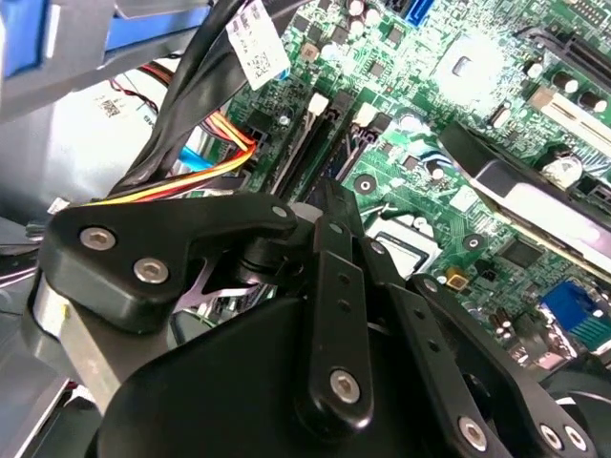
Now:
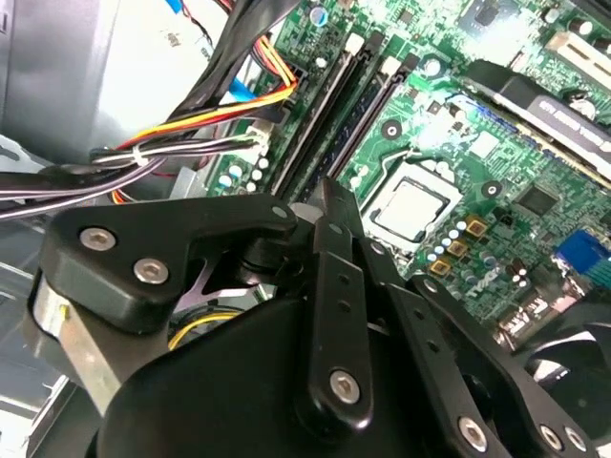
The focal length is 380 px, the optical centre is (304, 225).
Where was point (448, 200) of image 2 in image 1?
[427, 255]
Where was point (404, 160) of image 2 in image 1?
[379, 216]
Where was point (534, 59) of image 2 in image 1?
[516, 113]
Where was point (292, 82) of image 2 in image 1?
[250, 146]
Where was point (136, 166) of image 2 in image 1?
hidden
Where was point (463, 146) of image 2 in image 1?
[442, 200]
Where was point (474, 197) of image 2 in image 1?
[455, 250]
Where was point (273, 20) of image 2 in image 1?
[216, 103]
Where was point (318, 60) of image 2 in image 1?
[280, 117]
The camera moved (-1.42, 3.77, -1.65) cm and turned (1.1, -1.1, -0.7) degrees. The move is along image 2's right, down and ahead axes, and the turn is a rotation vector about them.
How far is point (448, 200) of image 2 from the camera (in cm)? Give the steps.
Match in image 1: (427, 255)
Lens distortion: small
Corrected for the turn = (427, 255) rotated by (-1.1, 1.1, 0.7) degrees = (435, 264)
Disparity in y = 264 - 200 = 64 px
Pixels from centre = 264 - 225 = 39 px
Depth = (focal length * move down - pixels from centre * move ahead) / disparity = (380 * 3.77 - 39 * (-1.65)) / 64 = (1432.6 - (-64.35)) / 64 = 1496.95 / 64 = 23.4 cm
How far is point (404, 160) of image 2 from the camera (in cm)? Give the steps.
Match in image 1: (379, 216)
Lens distortion: small
Corrected for the turn = (379, 216) rotated by (-1.1, 1.1, 0.7) degrees = (387, 224)
Disparity in y = 224 - 160 = 64 px
Pixels from centre = 224 - 225 = -1 px
Depth = (focal length * move down - pixels from centre * move ahead) / disparity = (380 * 3.77 - (-1) * (-1.65)) / 64 = (1432.6 - 1.65) / 64 = 1430.95 / 64 = 22.4 cm
